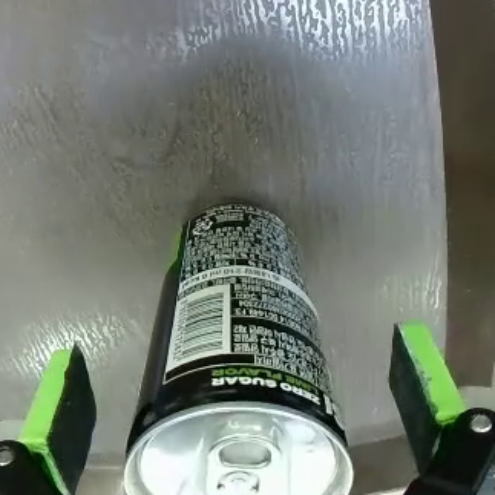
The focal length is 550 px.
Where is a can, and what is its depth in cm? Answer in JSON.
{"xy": [236, 446], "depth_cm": 11.0}
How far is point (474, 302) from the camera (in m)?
0.221
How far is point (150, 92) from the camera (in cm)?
20.1
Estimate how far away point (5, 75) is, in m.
0.200
